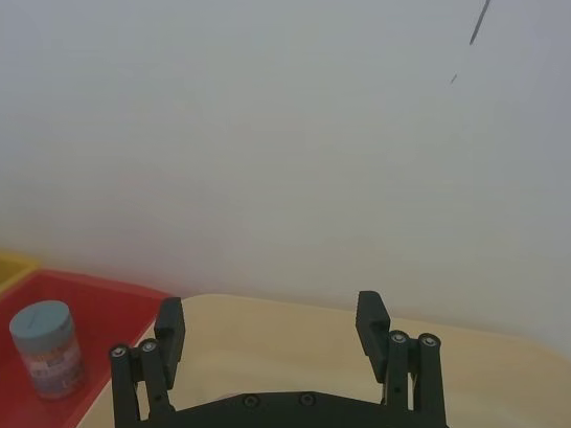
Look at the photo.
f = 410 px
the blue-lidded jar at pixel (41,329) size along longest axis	8.8 cm
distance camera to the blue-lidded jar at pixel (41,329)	34.7 cm
